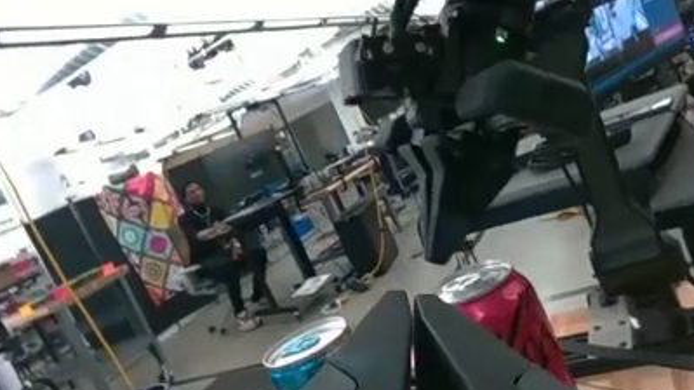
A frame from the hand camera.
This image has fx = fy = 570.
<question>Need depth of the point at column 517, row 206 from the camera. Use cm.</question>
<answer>104.9</answer>
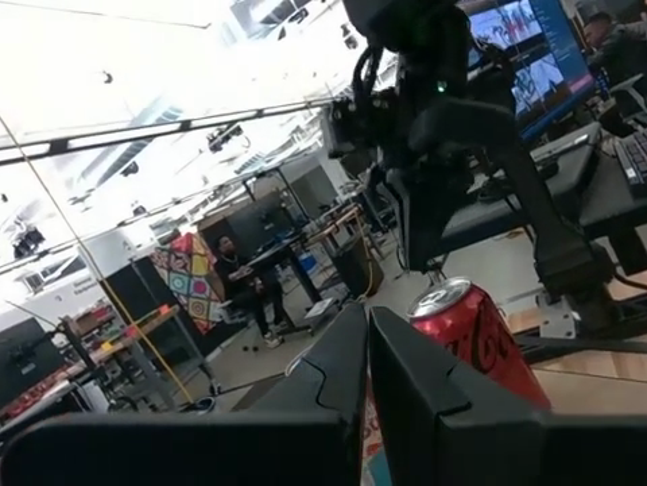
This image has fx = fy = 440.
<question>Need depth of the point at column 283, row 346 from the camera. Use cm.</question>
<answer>440.2</answer>
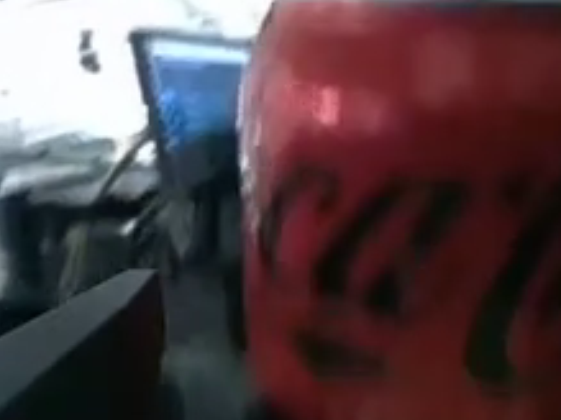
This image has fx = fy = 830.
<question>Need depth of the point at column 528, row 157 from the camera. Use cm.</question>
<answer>9.0</answer>
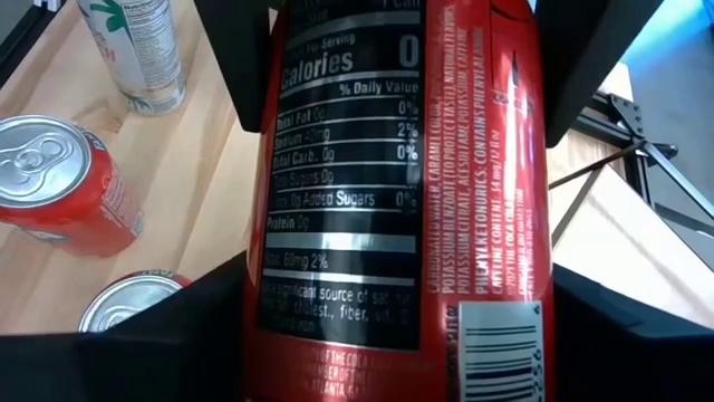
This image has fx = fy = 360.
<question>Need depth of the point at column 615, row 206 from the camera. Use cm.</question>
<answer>28.7</answer>
